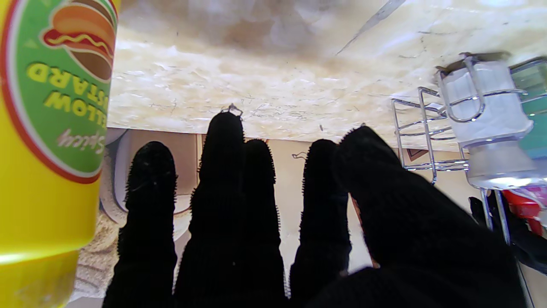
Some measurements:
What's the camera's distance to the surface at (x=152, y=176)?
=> 3.7 inches.
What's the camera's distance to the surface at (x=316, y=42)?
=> 6.1 inches.
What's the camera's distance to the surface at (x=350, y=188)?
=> 2.8 inches.
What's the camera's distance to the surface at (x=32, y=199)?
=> 2.5 inches.
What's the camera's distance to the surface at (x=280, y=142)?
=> 15.5 inches.
